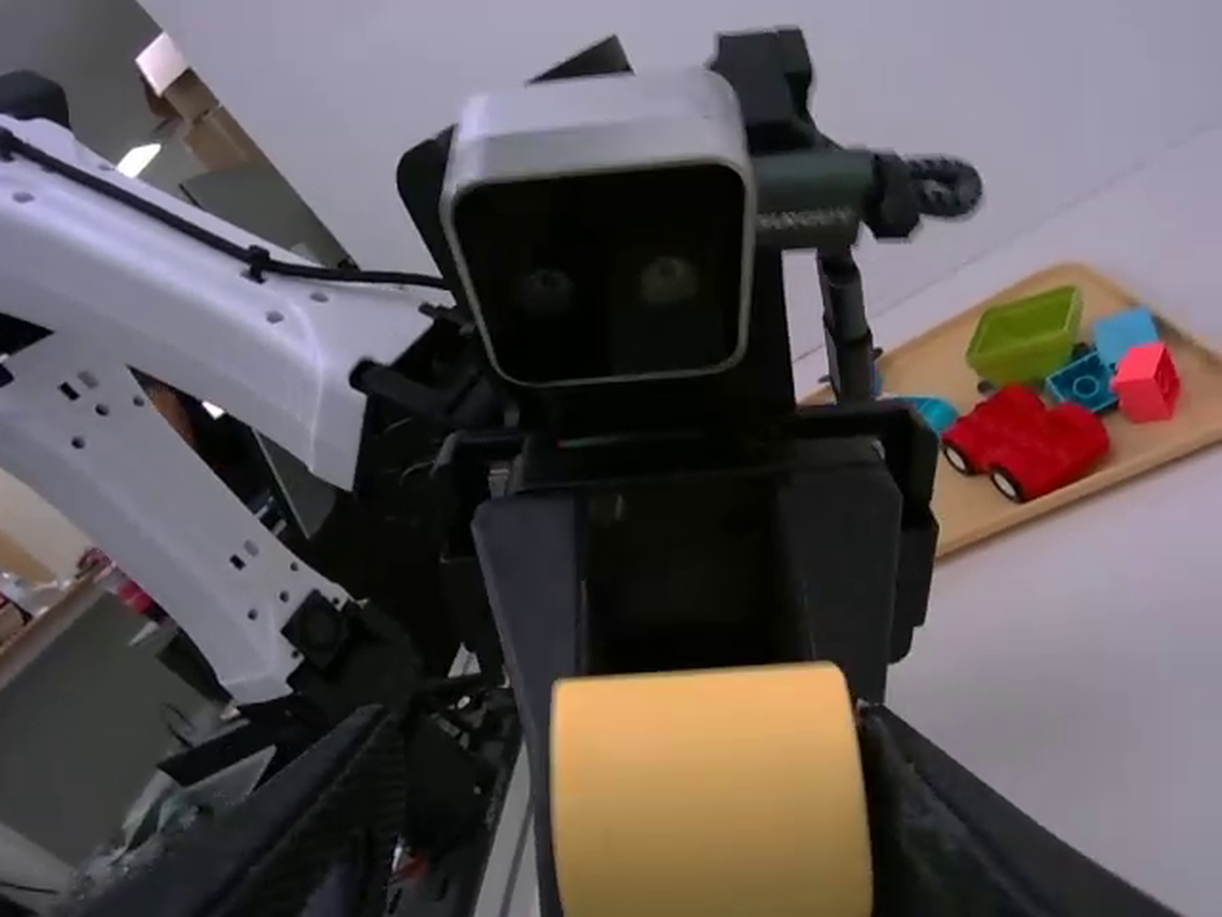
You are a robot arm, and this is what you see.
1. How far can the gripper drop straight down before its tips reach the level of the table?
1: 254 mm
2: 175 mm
1
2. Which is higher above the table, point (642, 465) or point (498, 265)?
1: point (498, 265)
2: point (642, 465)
1
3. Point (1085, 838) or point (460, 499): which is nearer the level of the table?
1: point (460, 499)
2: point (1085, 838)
2
